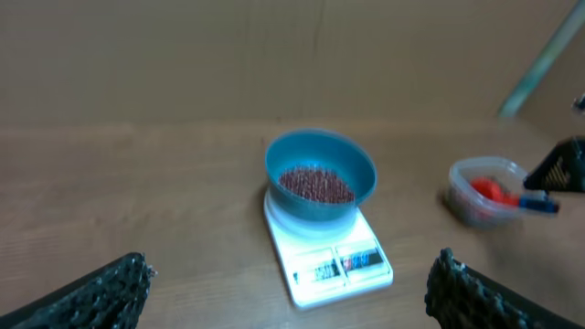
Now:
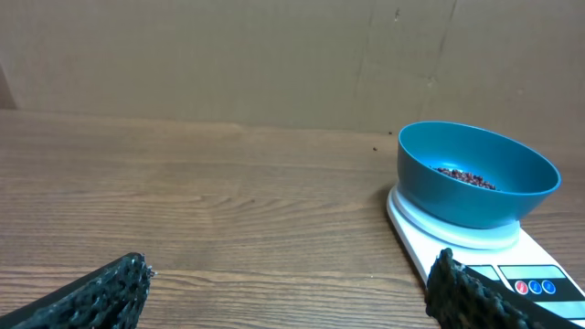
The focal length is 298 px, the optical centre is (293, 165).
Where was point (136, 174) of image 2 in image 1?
[20, 203]
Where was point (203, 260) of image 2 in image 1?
hidden
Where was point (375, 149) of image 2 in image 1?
[262, 139]
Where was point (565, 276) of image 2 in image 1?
[377, 247]
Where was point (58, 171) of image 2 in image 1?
out of view
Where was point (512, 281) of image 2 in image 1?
[341, 258]
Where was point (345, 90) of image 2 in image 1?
[232, 85]
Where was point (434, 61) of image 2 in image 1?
[309, 56]
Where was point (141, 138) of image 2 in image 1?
[17, 155]
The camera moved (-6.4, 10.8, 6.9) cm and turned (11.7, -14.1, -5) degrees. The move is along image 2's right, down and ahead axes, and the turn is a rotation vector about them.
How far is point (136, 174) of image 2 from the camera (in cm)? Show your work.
Same point in image 1: (20, 203)
Lens distortion: small
Corrected for the turn = (20, 203) rotated by (-11.7, 14.1, 5) degrees = (121, 237)
Disparity in y = 237 - 174 = 63 px
Pixels from centre = 237 - 165 = 72 px
Depth = (focal length * move down - pixels from centre * move ahead) / disparity = (298 * 10.8 - 72 * 6.9) / 63 = (3218.4 - 496.8) / 63 = 2721.6 / 63 = 43.2 cm
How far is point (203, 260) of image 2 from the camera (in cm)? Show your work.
Same point in image 1: hidden, so can't triangulate
Estimated depth ≈ 30.5 cm
